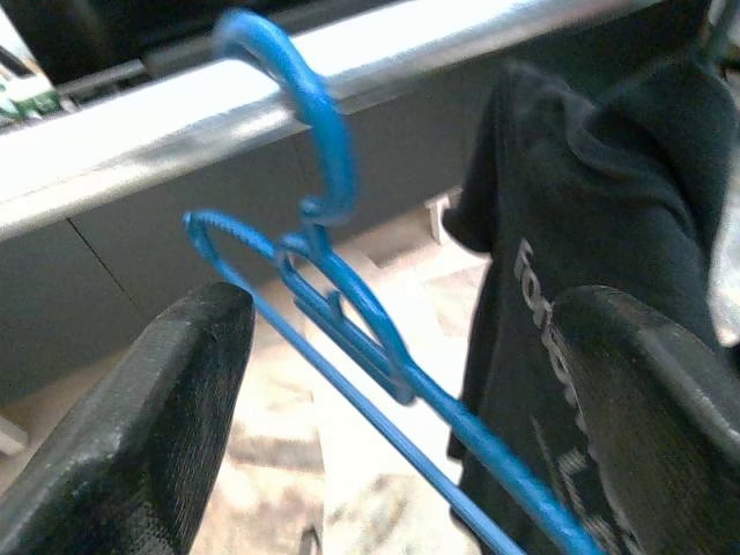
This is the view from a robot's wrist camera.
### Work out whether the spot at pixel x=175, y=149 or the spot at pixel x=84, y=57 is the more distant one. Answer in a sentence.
Comparing the spot at pixel x=175, y=149 with the spot at pixel x=84, y=57, the object at greater depth is the spot at pixel x=84, y=57.

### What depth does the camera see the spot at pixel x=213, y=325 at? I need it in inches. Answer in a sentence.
From the lens, the spot at pixel x=213, y=325 is about 3.0 inches away.

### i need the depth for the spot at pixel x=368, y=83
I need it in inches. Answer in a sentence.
The camera is separated from the spot at pixel x=368, y=83 by 4.9 inches.

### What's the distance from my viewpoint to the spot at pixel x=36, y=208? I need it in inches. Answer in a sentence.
The distance between the lens and the spot at pixel x=36, y=208 is 4.3 inches.

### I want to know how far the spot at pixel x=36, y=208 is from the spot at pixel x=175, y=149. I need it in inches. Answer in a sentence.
distance from the spot at pixel x=36, y=208 to the spot at pixel x=175, y=149 is roughly 1.4 inches

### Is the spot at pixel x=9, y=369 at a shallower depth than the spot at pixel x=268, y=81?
no

